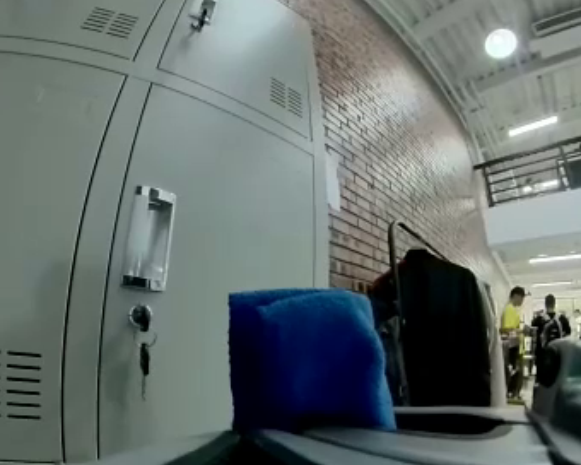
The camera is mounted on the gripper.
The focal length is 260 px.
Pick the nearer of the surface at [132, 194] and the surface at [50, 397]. the surface at [50, 397]
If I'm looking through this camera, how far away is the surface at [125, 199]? about 22.9 centimeters
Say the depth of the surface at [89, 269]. about 18.7 centimeters
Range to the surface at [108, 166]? about 22.7 centimeters
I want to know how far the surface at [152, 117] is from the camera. about 27.7 centimeters
